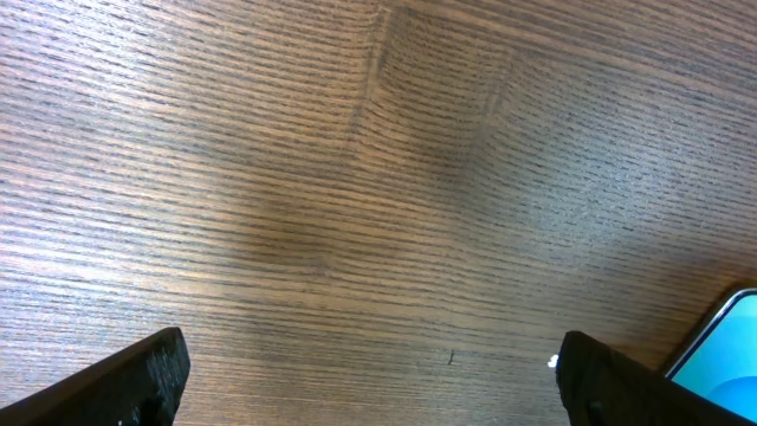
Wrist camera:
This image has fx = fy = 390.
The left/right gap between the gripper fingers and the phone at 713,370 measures 14.1 cm right.
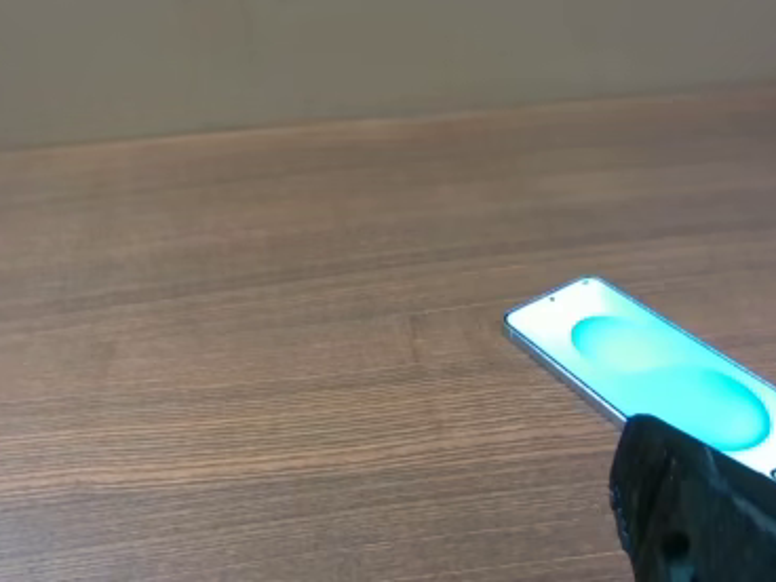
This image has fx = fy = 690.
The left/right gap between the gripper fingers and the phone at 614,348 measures 16.0 cm right.
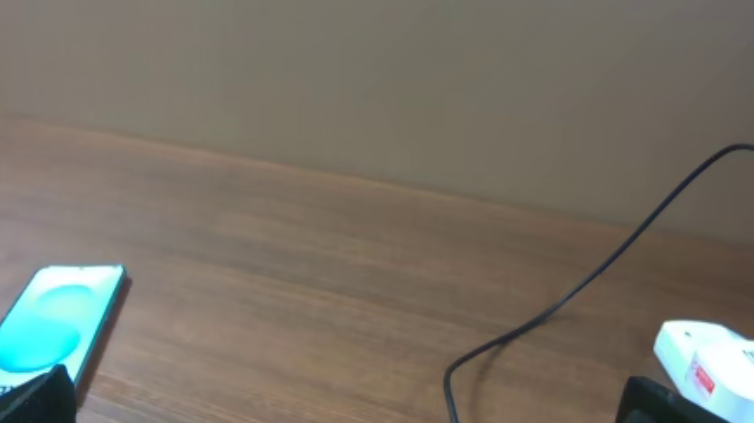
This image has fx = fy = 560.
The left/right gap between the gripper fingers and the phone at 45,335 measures 20.0 cm left.
